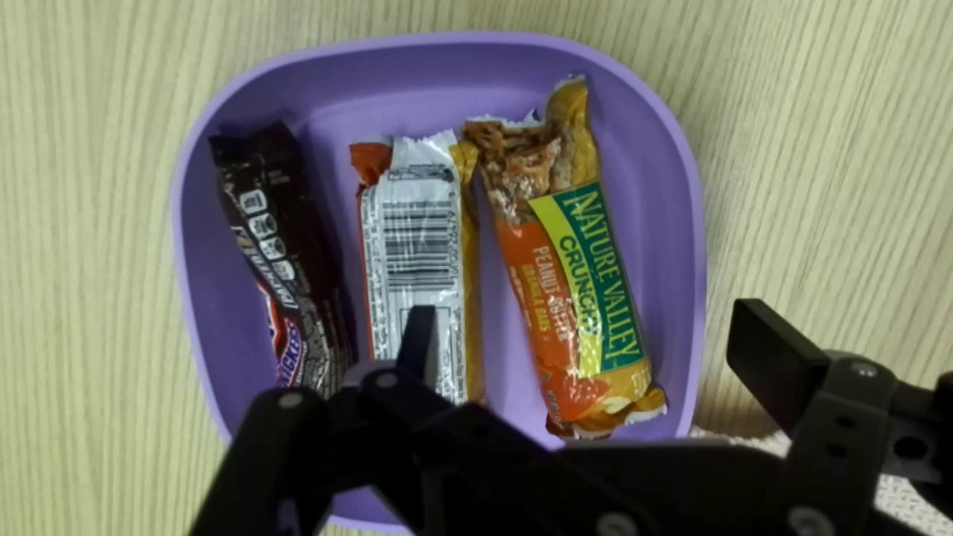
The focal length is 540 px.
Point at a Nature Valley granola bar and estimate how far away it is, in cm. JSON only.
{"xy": [581, 290], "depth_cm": 18.6}
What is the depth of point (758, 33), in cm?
18.7
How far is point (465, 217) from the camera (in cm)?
18.7
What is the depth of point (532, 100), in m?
0.197
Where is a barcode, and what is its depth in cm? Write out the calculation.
Position in the image: (421, 245)
Edges: (417, 202), (422, 289)
Apparent size = √((422 - 417)² + (289 - 202)²) = 87 px
Physical size ≈ 3.0 cm
Depth = focal length × physical size / apparent size = 540 × 3.0 / 87 = 18.6 cm
